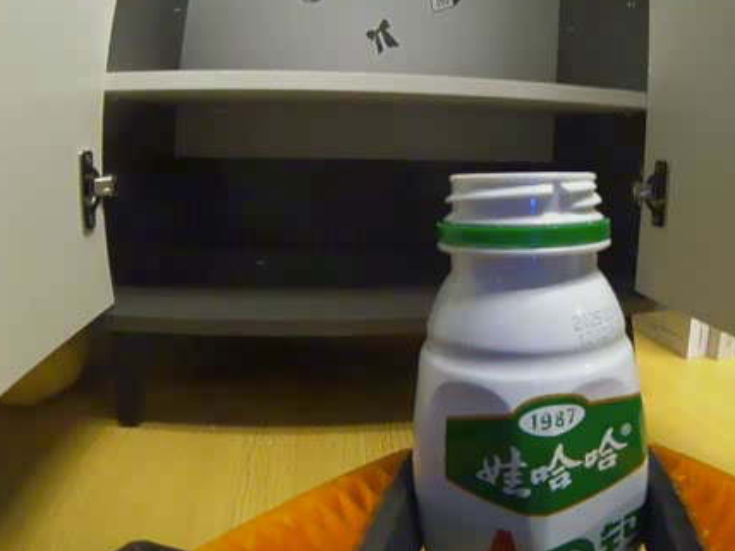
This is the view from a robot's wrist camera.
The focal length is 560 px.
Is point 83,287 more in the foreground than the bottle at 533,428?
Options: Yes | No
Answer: No
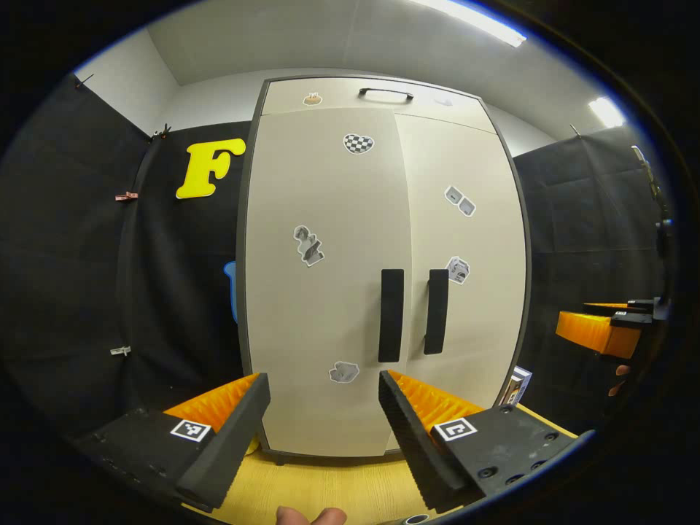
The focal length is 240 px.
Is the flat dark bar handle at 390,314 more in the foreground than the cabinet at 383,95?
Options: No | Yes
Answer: Yes
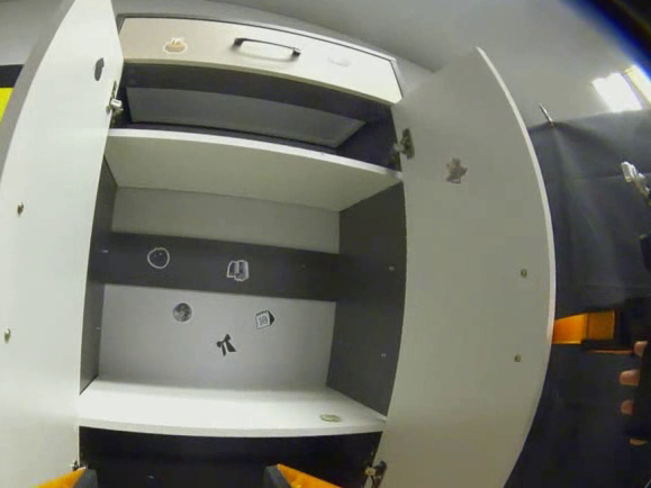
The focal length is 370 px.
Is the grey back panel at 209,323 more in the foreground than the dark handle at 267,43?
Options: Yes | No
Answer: No
